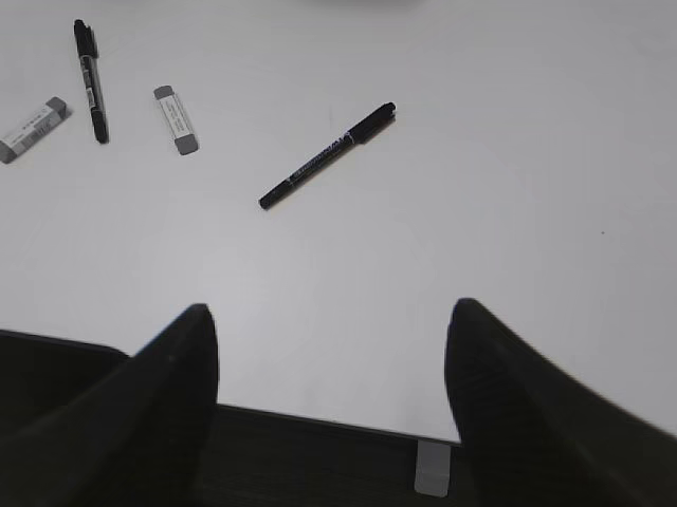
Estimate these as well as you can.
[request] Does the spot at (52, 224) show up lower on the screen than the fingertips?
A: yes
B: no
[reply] B
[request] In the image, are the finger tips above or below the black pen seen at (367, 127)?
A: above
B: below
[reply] B
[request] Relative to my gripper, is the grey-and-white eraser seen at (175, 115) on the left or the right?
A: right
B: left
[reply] B
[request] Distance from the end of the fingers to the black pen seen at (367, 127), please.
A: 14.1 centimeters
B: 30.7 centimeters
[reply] B
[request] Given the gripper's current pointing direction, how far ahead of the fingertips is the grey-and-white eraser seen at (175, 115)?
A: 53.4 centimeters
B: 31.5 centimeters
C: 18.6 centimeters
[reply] B
